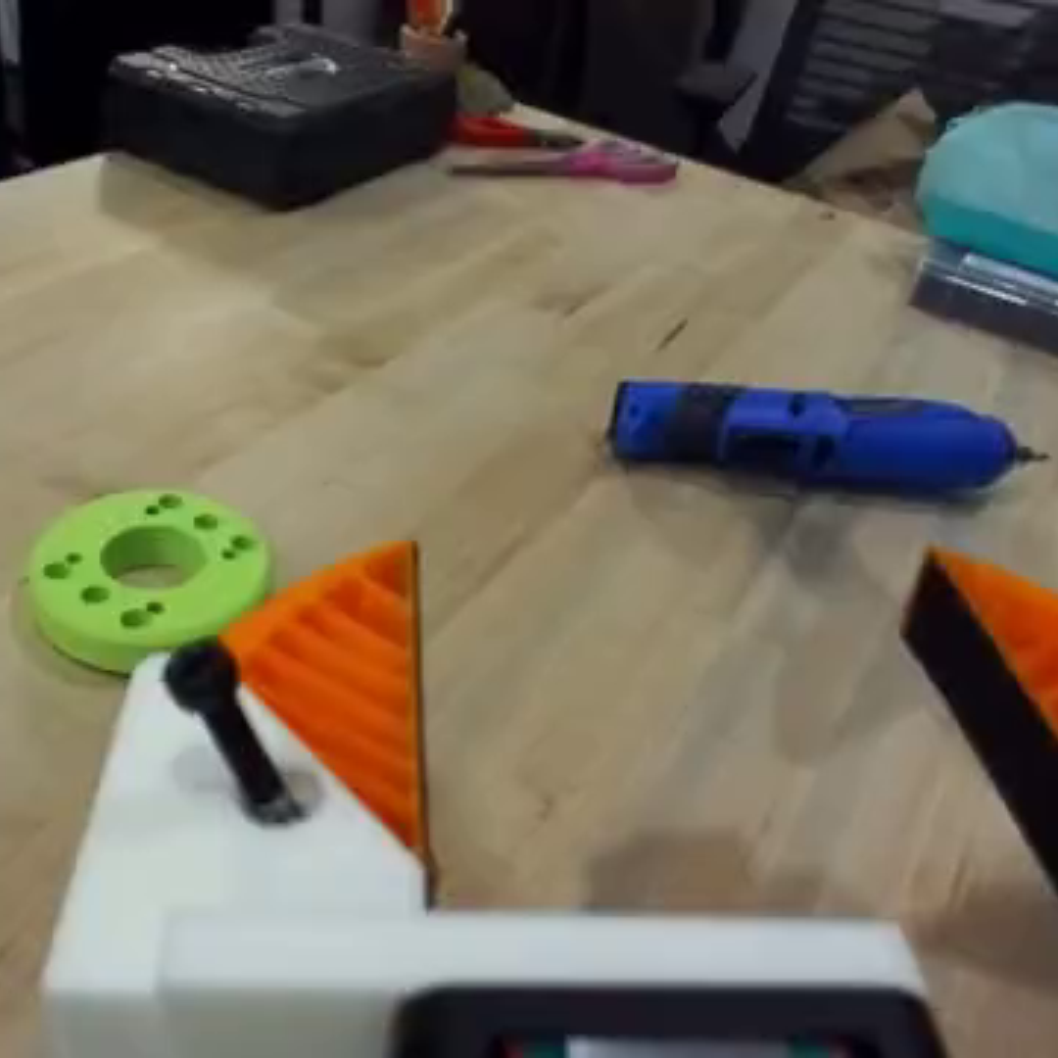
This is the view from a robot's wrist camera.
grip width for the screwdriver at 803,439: 4.6 centimeters.
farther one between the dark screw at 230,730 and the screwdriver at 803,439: The screwdriver.
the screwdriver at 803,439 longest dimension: 22.6 centimeters.
